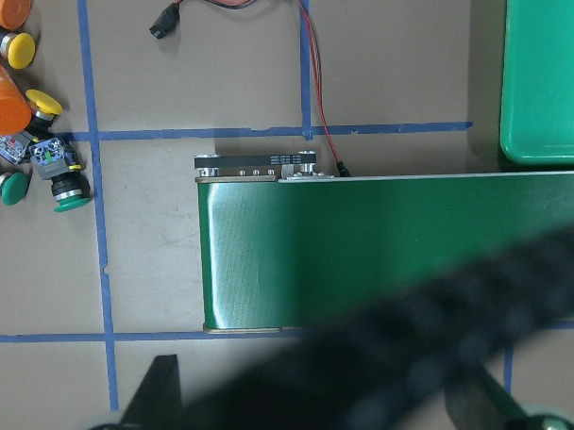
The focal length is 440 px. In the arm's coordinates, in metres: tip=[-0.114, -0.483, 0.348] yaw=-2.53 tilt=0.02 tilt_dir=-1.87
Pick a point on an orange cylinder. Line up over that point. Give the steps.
Orange cylinder: pixel (2, 109)
Spot straight below the gripper: (283, 236)
Gap right in the picture ≈ -0.272 m
Gap up in the picture ≈ 0.132 m
Picture right, in the arm's axes = (cos(yaw), sin(yaw)) = (cos(-2.53), sin(-2.53)) = (-0.819, -0.574)
Picture up, in the arm's axes = (-sin(yaw), cos(yaw)) = (0.574, -0.819)
Move = gap right × picture right + gap up × picture up = -0.272 × (-0.819, -0.574) + 0.132 × (0.574, -0.819) = (0.299, 0.048) m
New position = tip + move = (-0.114, -0.483) + (0.299, 0.048) = (0.185, -0.435) m
Length of the move = √(0.299² + 0.048²) = 0.303 m
Lined up before the move (within 0.02 m)? 0.303 ≥ 0.02, so no
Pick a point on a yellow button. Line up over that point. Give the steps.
Yellow button: pixel (40, 99)
Spot straight below the gripper: (283, 236)
Gap right in the picture ≈ -0.253 m
Gap up in the picture ≈ 0.147 m
Picture right, in the arm's axes = (cos(yaw), sin(yaw)) = (cos(-2.53), sin(-2.53)) = (-0.819, -0.574)
Picture up, in the arm's axes = (-sin(yaw), cos(yaw)) = (0.574, -0.819)
Move = gap right × picture right + gap up × picture up = -0.253 × (-0.819, -0.574) + 0.147 × (0.574, -0.819) = (0.292, 0.025) m
New position = tip + move = (-0.114, -0.483) + (0.292, 0.025) = (0.178, -0.458) m
Length of the move = √(0.292² + 0.025²) = 0.293 m
Lined up before the move (within 0.02 m)? 0.293 ≥ 0.02, so no
